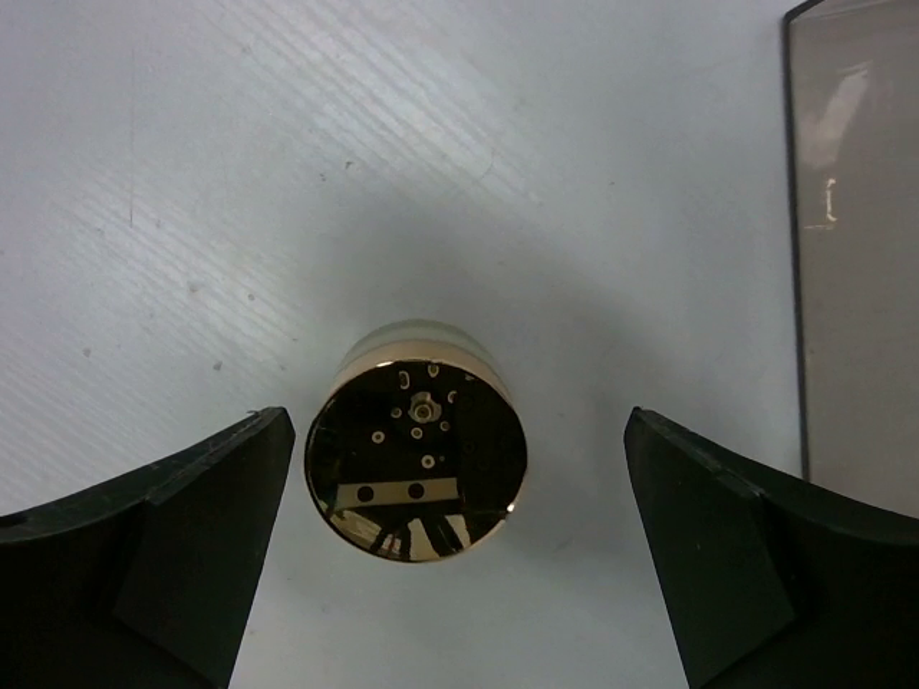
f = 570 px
Measure how far the gold-topped jar near (418, 460) is from the gripper's fingertips. Tell me briefly.

Approximately 1.5 cm.

